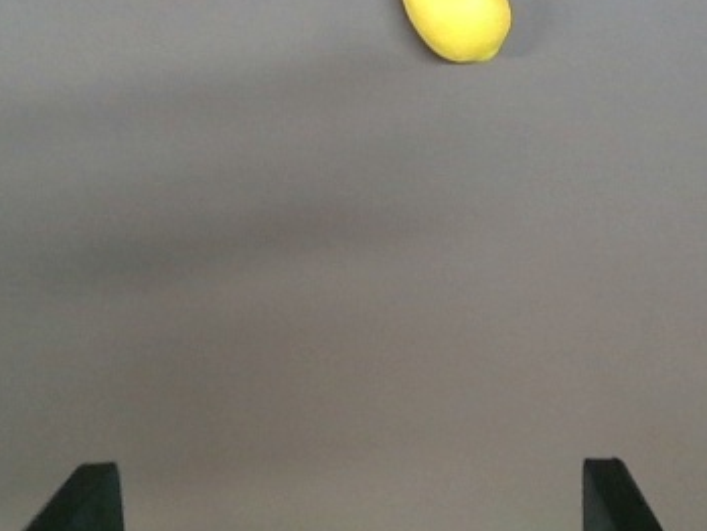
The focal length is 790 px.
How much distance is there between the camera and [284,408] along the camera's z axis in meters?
0.666

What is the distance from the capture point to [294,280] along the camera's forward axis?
623 mm

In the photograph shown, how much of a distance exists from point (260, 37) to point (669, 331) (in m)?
0.389

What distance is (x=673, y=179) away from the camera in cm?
56.8

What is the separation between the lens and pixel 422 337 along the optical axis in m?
0.633

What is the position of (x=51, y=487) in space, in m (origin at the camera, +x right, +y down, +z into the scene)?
(-0.258, 0.188, 0.712)

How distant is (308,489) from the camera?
694mm

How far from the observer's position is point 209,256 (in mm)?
621

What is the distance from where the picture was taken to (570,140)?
0.564 meters

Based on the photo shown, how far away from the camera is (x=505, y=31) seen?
494 millimetres

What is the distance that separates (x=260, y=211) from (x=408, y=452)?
24.0cm

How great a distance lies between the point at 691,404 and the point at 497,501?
0.600 ft

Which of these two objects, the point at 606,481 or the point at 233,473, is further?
the point at 233,473

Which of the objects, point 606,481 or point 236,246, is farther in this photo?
point 236,246

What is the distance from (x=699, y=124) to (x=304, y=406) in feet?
1.252

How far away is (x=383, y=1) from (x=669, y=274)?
302mm

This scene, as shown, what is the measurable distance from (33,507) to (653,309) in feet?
1.813

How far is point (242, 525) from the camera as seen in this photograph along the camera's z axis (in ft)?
2.341

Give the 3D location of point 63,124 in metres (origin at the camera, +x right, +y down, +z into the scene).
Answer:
(-0.215, -0.106, 0.590)

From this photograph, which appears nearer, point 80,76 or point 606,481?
point 606,481

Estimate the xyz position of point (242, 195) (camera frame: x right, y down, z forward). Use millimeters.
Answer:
(-84, -54, 600)

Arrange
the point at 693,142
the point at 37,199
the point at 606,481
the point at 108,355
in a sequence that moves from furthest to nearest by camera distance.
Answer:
the point at 108,355, the point at 37,199, the point at 693,142, the point at 606,481

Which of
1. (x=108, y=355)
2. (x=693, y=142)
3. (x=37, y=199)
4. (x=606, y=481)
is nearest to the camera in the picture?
(x=606, y=481)
